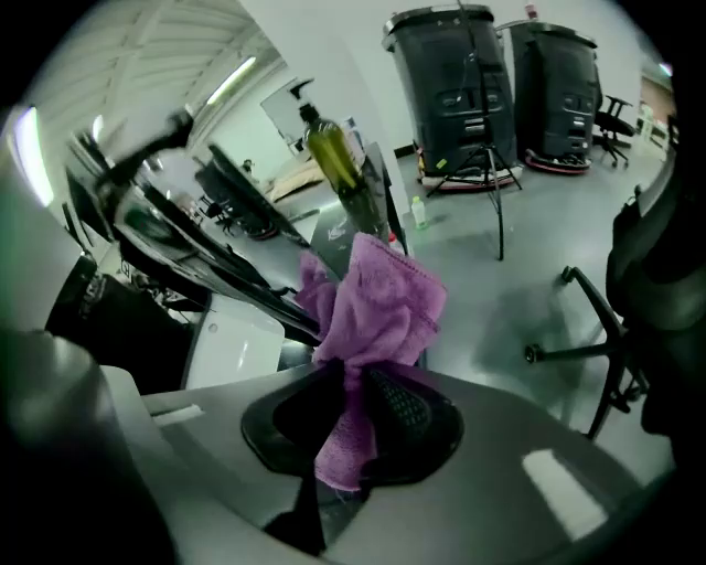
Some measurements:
Depth check: which is nearer the camera, the cloth at (374, 300) or point (421, 135)? Answer in a sentence.
Answer:
When the cloth at (374, 300) and point (421, 135) are compared by distance to the camera, the closer is the cloth at (374, 300).
Next: point (460, 310) or point (274, 379), which is closer to the camera? Answer in a sentence.
Answer:
Looking at point (460, 310) and point (274, 379), the camera sits closer to point (274, 379).
Ranking point (292, 151) and point (441, 167) by distance from the camera, which comes out farther? Answer in a sentence.
Answer:
Between point (292, 151) and point (441, 167), the more distant from the lens is point (292, 151).
